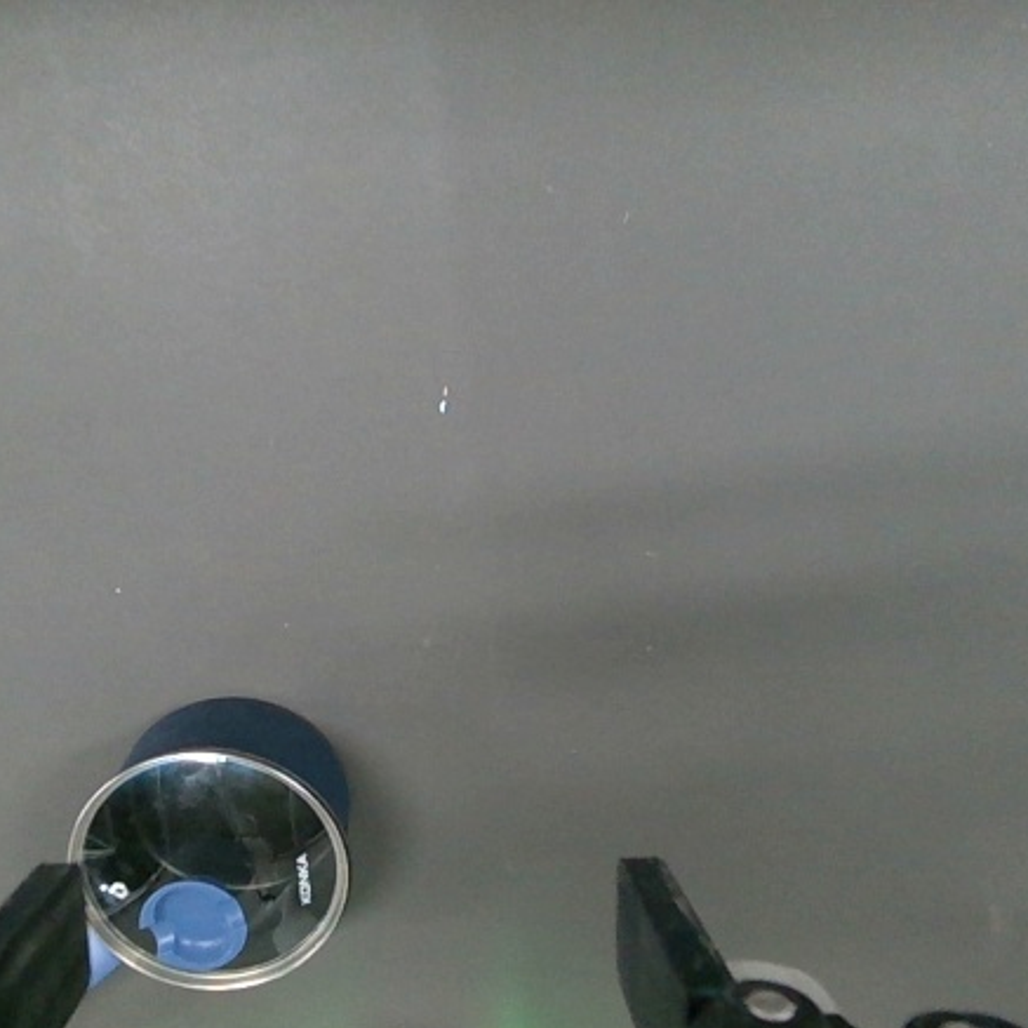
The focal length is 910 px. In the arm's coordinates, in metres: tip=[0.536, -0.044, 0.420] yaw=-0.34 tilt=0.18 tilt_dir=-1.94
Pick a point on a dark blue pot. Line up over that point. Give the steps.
Dark blue pot: pixel (217, 859)
Going straight down, the gripper lands at: (398, 491)
Error right in the picture ≈ -0.110 m
Error up in the picture ≈ -0.203 m
Picture right, in the arm's axes = (cos(yaw), sin(yaw)) = (cos(-0.34), sin(-0.34)) = (0.943, -0.333)
Picture up, in the arm's axes = (-sin(yaw), cos(yaw)) = (0.333, 0.943)
Move = error right * picture right + error up * picture up = -0.110 * (0.943, -0.333) + (-0.203) * (0.333, 0.943) = (-0.171, -0.155) m
Goal = tip + move = (0.536, -0.044) + (-0.171, -0.155) = (0.365, -0.199) m
Length of the move = sqrt((-0.171)^2 + (-0.155)^2) = 0.231 m
Lined up to begin with (within 0.02 m)? 0.231 >= 0.02, so no
